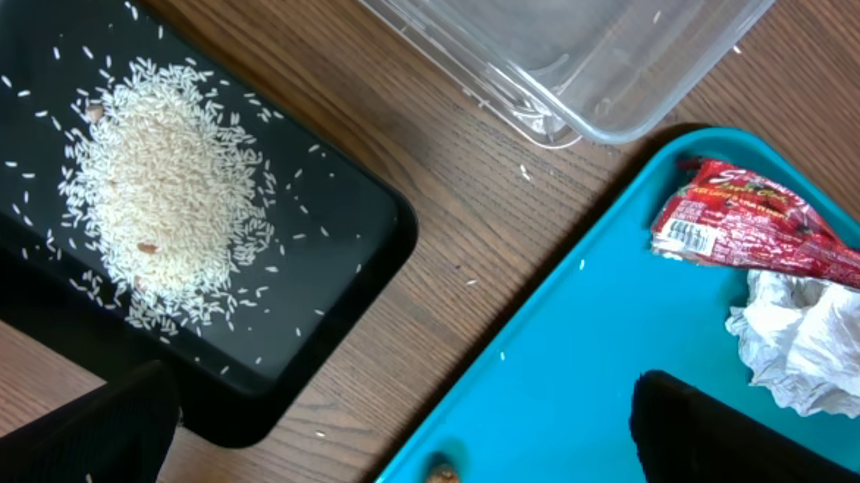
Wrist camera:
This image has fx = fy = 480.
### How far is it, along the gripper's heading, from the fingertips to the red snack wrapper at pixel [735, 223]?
17.8 cm in the pointing direction.

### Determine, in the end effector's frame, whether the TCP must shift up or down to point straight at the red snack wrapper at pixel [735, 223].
You'd move down.

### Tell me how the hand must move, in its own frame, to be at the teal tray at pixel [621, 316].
Shift 14.2 cm to the right, 12.2 cm down and 18.4 cm forward.

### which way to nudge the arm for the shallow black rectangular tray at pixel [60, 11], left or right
Left, I think.

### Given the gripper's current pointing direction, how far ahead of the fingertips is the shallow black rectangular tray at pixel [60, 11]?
Around 21.0 cm forward.

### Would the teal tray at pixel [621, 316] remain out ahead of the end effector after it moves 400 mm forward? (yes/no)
No.

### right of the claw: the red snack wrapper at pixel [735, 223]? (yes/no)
Yes.

